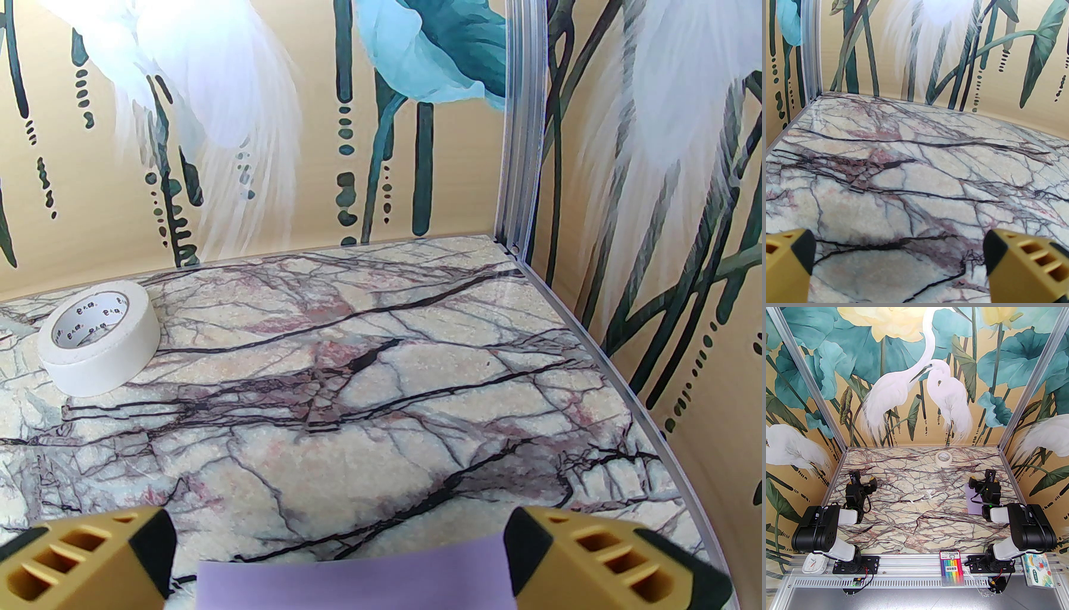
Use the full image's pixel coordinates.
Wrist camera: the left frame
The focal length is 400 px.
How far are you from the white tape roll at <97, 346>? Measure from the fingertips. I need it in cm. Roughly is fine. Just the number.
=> 25
